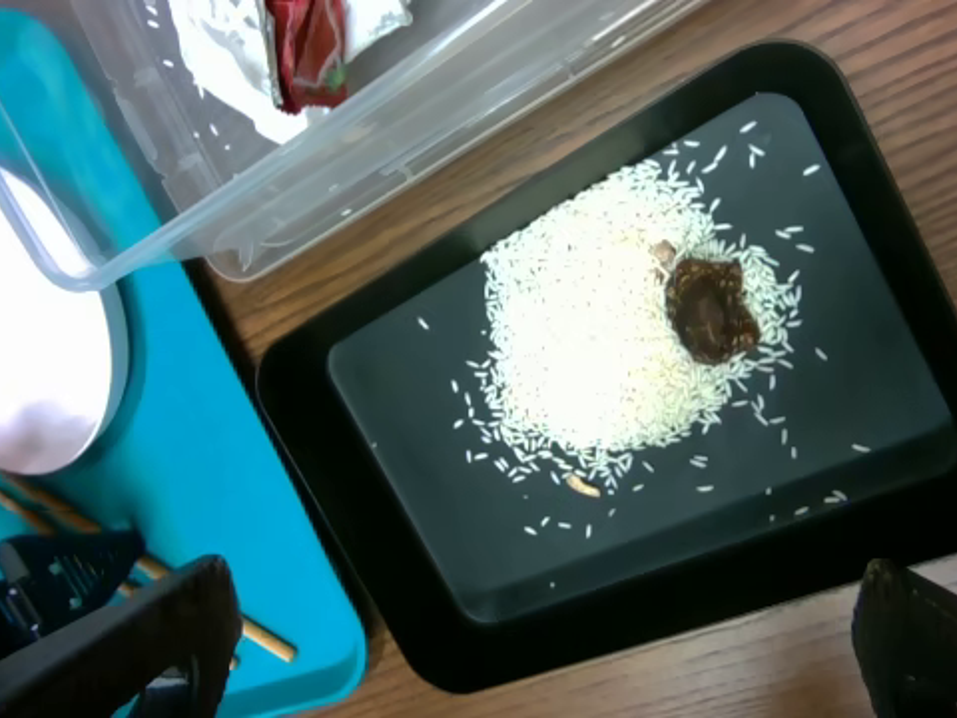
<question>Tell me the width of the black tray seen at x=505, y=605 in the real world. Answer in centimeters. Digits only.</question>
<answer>27.7</answer>
